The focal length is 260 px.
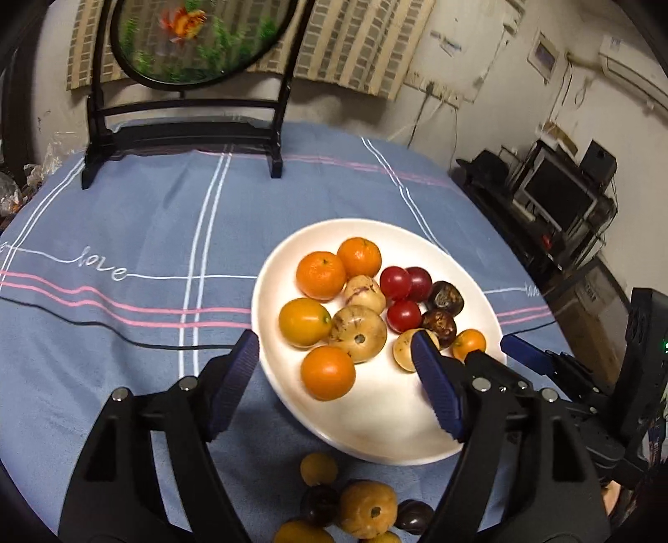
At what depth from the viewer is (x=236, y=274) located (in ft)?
0.765

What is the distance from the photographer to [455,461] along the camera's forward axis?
0.154 metres

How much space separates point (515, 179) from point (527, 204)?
0.173 meters

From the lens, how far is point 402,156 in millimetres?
565

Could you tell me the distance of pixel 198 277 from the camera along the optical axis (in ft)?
0.715

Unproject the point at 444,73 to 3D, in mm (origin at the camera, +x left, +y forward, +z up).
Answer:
(-512, 862, 892)

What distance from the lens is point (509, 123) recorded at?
1.043m

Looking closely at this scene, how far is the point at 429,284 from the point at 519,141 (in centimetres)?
154.5

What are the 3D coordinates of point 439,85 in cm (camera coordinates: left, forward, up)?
(-49.2, 90.7, 84.3)

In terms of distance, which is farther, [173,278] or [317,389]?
[173,278]

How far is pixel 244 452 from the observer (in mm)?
134

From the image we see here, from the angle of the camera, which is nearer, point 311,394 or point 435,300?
point 311,394

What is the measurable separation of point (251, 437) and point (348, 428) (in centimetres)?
7.0

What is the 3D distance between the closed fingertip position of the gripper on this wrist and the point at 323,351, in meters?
0.041

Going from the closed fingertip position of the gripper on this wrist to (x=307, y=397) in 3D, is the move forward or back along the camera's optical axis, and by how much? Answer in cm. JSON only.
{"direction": "forward", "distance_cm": 3.1}

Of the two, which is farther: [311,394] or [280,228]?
[280,228]

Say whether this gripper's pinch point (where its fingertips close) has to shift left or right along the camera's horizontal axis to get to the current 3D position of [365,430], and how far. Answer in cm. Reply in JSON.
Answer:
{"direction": "right", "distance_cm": 2.4}

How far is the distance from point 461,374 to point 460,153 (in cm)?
144.0

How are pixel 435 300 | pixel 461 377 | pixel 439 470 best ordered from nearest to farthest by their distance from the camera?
1. pixel 461 377
2. pixel 439 470
3. pixel 435 300

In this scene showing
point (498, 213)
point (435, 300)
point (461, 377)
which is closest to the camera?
point (461, 377)

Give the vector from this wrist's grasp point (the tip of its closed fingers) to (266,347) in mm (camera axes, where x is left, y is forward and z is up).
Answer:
(46, 35, -22)

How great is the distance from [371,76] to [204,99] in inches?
29.06

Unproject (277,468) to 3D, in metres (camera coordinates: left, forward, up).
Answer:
(0.039, 0.132, -0.139)

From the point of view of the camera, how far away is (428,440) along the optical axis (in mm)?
157

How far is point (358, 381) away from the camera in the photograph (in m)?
0.192

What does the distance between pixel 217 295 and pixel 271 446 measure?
0.134 m

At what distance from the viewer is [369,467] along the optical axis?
5.73 inches
